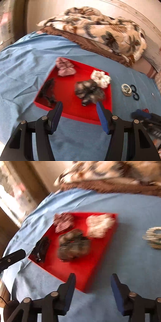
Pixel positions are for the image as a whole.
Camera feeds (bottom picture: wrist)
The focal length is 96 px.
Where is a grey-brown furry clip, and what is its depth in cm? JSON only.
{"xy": [74, 246], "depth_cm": 21.8}
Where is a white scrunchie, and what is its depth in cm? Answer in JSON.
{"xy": [99, 226], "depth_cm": 25.2}
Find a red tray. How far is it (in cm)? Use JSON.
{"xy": [82, 269], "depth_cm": 23.7}
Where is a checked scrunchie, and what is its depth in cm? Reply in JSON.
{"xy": [63, 222], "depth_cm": 33.5}
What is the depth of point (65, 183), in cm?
60.0
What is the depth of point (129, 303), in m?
0.068
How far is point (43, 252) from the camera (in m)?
0.291
